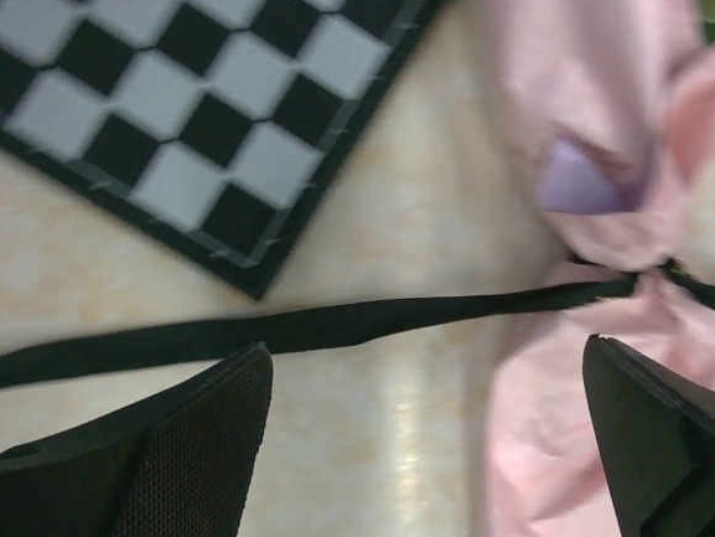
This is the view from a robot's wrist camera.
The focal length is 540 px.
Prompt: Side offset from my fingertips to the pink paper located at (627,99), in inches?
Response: right 3.4 inches

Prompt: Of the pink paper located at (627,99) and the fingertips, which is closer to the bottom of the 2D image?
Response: the fingertips

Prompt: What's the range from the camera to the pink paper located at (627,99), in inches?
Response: 9.3 inches

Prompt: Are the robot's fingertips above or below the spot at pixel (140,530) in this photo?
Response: above

